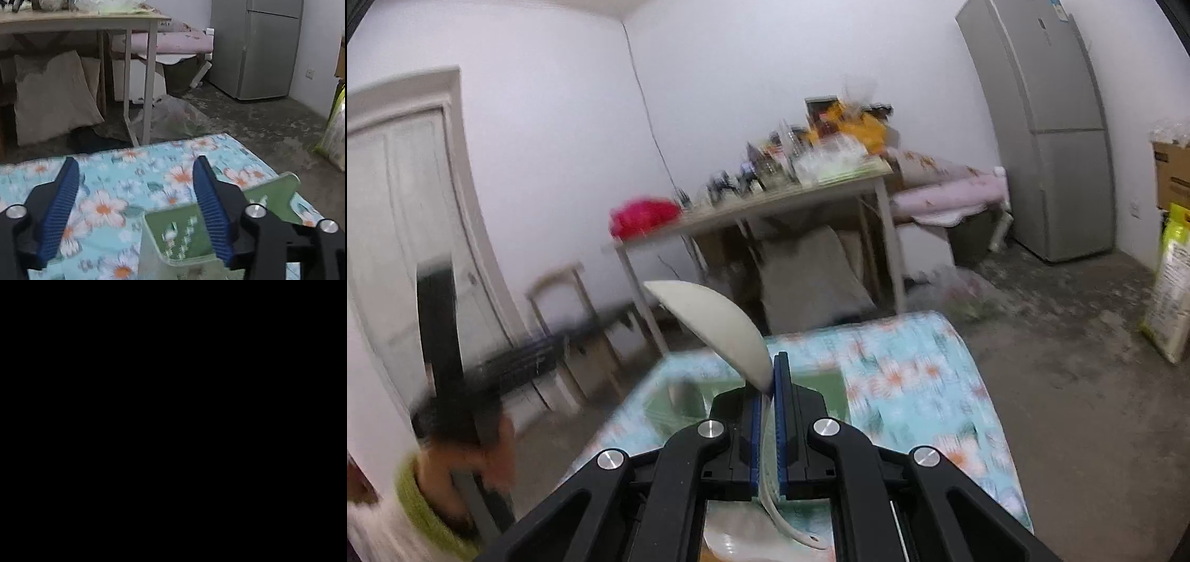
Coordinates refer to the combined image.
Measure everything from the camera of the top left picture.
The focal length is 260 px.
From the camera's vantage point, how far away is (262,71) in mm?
2059

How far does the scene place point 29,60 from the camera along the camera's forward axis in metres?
1.30

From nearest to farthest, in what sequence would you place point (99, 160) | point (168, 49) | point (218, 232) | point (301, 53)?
1. point (218, 232)
2. point (99, 160)
3. point (168, 49)
4. point (301, 53)

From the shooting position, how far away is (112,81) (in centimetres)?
177.3

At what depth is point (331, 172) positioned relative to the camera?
4.482 ft

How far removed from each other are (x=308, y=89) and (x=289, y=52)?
1.267 feet

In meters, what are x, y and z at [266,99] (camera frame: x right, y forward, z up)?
(0.876, 2.282, 0.348)

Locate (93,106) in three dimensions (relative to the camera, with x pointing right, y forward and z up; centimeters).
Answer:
(-48.1, 154.5, 20.2)

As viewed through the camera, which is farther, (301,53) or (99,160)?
(301,53)

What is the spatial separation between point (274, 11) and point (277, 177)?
197.9 centimetres

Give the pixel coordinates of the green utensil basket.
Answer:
(188,257)

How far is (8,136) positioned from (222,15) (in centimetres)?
193.0

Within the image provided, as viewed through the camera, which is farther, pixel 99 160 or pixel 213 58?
pixel 213 58

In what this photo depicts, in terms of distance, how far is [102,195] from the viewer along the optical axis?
1.275 ft

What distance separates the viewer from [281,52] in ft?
6.68

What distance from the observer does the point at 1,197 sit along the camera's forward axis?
357mm

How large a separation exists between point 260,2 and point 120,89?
1.26 metres

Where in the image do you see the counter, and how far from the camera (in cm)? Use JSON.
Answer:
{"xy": [93, 210], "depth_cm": 36.1}

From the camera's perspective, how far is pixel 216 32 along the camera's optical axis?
7.238 feet
